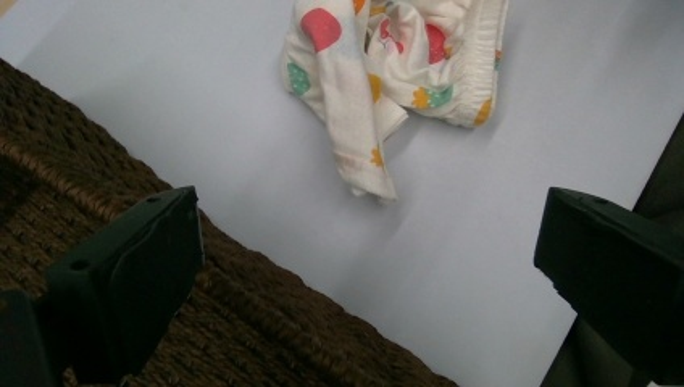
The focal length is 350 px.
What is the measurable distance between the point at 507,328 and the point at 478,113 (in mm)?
126

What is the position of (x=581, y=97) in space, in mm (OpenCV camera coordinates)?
(159, -64, 231)

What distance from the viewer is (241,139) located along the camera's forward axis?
0.245 m

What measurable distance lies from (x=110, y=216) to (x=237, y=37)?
20.6cm

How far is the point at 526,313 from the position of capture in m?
0.198

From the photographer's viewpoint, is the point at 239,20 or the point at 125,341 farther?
the point at 239,20

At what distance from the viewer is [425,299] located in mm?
205

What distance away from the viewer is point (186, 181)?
9.43 inches

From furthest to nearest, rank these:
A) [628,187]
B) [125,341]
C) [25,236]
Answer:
[25,236] > [628,187] > [125,341]

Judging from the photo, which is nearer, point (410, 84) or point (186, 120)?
point (410, 84)

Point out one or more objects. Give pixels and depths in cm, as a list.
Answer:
- crumpled patterned cloth (387, 73): 22.1 cm
- basket (99, 200): 11.2 cm

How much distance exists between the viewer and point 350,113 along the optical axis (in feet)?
0.636

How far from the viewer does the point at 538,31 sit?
0.812 ft

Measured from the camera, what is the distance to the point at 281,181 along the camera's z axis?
234 millimetres

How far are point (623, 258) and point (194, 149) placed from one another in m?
0.243

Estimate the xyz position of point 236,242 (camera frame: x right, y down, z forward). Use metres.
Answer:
(-0.067, 0.031, 0.220)

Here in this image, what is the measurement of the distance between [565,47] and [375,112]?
0.483 feet

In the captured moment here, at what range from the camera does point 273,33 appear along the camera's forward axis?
0.267 m
